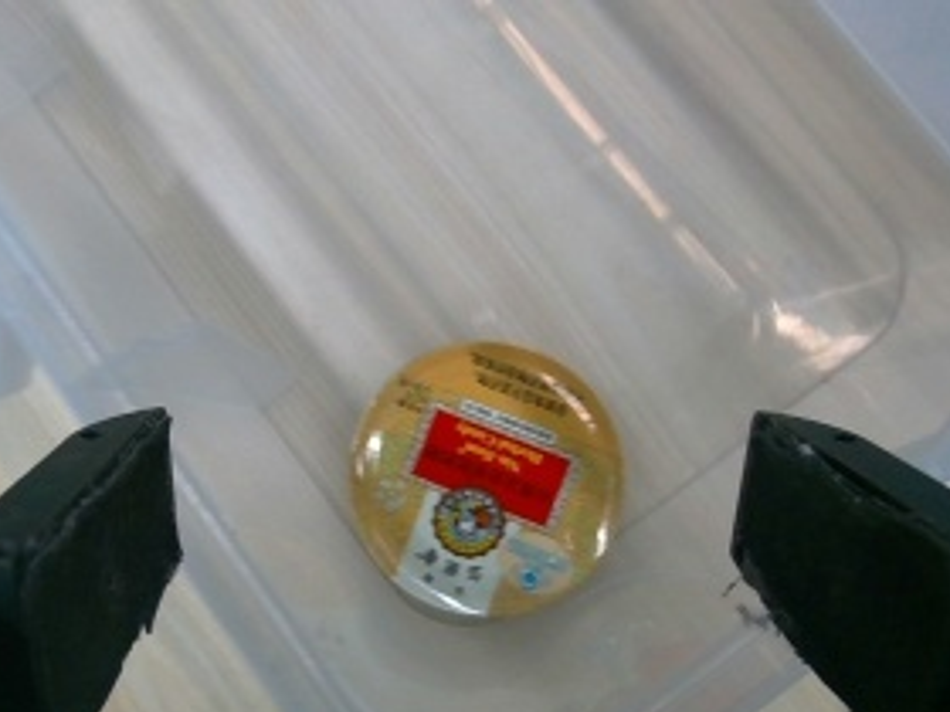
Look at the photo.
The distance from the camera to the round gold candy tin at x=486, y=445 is 18.7 centimeters.
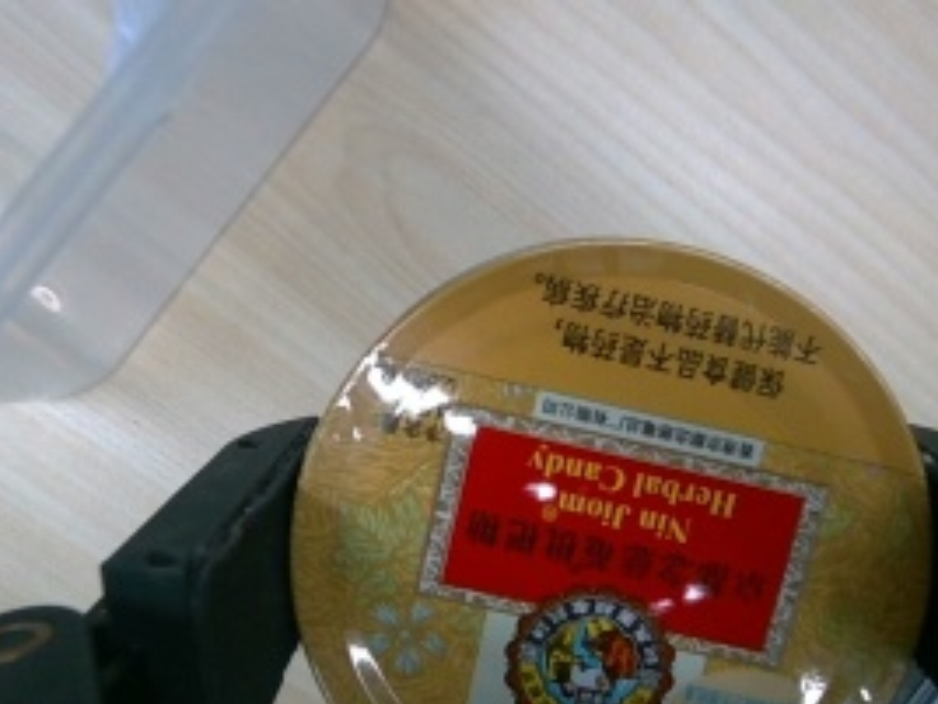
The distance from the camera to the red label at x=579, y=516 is 7.0 centimeters.
